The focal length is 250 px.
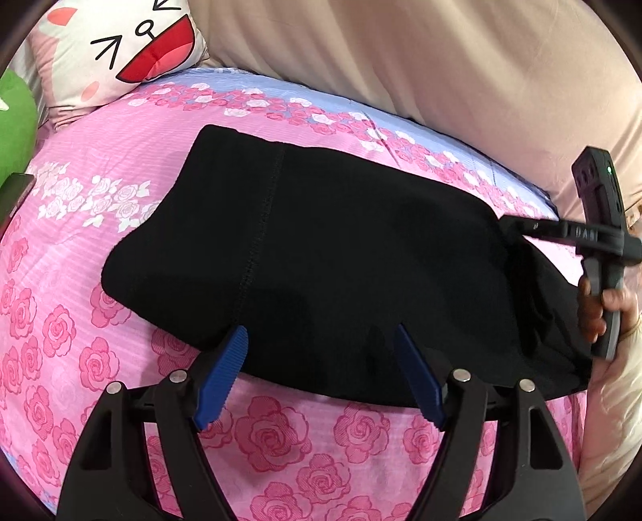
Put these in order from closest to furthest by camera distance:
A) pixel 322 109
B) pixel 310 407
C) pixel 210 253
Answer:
1. pixel 310 407
2. pixel 210 253
3. pixel 322 109

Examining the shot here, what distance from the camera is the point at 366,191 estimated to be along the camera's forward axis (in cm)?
20.4

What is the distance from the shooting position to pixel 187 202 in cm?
15.9

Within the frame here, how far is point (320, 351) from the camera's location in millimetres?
131

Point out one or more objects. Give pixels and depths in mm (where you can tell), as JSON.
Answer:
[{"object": "folded black fabric pants", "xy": [321, 257], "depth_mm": 160}, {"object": "pink rose-printed quilt", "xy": [72, 257]}]

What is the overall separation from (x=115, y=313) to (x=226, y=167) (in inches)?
5.61

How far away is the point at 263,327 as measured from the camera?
12.9 cm

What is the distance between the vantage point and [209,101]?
0.985 feet

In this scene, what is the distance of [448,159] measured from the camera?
396 millimetres

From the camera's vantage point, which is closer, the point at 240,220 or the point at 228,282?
the point at 228,282

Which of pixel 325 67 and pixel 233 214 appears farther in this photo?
pixel 325 67

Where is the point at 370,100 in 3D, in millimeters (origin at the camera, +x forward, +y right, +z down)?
(423, 104, -332)

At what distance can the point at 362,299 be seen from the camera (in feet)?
0.502

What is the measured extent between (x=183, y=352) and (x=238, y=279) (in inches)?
2.13

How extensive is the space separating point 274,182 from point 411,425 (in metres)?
0.199

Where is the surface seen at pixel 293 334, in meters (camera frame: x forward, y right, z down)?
(0.132, -0.014, 0.040)

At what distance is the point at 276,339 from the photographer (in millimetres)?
128

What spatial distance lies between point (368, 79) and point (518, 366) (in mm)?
508
